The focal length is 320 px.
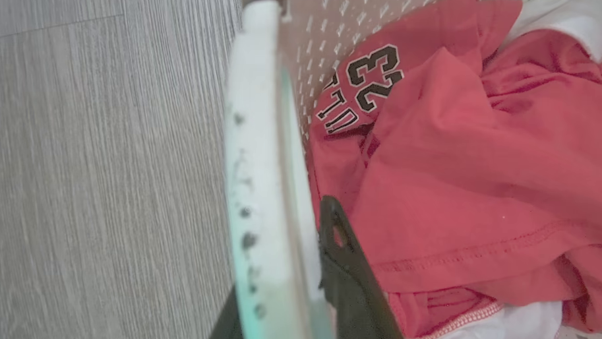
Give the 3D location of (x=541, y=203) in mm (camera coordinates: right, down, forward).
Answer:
(108, 15, 139)

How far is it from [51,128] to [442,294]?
279mm

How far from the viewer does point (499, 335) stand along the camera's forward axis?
0.157 m

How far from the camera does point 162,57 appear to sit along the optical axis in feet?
0.777

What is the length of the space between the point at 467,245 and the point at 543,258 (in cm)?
3.6

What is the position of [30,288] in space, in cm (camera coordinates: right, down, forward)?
(-19.7, 8.7, 23.6)

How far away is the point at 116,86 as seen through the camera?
236 millimetres

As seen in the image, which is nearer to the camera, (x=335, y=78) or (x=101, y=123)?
(x=335, y=78)

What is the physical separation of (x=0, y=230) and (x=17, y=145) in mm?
63

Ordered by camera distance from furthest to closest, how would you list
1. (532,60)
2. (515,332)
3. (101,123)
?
(101,123)
(532,60)
(515,332)

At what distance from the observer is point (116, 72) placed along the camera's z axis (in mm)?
236

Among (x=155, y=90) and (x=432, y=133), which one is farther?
(x=155, y=90)

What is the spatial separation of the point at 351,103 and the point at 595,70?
0.472ft

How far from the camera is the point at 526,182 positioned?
134 mm

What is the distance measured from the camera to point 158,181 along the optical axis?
0.774 ft

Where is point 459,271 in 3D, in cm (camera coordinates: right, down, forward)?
(7.2, 4.7, 14.4)

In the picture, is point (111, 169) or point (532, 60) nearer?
point (532, 60)

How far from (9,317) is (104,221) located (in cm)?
10.2

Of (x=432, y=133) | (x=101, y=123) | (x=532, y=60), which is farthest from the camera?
(x=101, y=123)

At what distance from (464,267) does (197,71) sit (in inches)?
8.37

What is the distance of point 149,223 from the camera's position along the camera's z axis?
0.774 feet

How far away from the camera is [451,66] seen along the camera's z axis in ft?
0.472

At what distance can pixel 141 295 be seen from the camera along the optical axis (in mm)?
236
